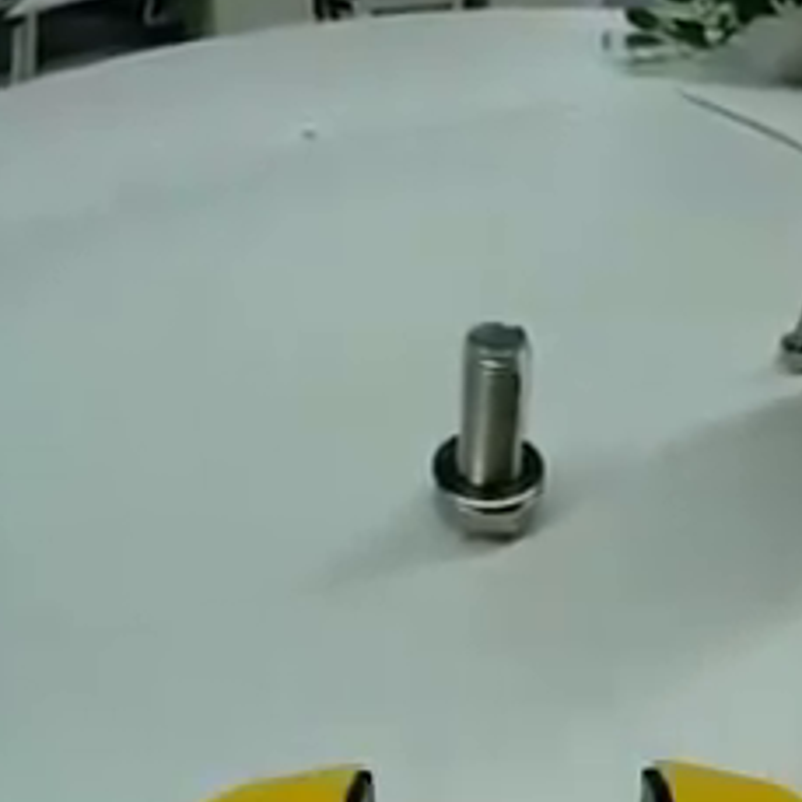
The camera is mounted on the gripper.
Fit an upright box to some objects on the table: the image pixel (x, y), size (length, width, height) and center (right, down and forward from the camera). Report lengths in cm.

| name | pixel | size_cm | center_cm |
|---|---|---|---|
| silver metal bolt | [488, 478] | [3.2, 2.4, 6.8] | [2.6, 1.3, 22.4] |

